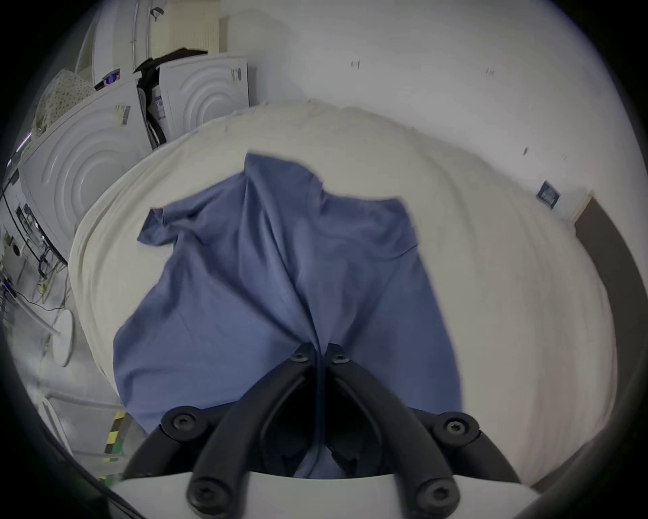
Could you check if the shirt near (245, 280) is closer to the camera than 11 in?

yes

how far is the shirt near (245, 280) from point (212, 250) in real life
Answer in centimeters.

5.7 cm

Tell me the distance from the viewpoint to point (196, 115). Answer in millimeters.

593 mm

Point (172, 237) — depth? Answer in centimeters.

18.3 cm

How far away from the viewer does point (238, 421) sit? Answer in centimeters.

4.3 cm

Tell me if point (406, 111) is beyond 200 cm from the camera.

no

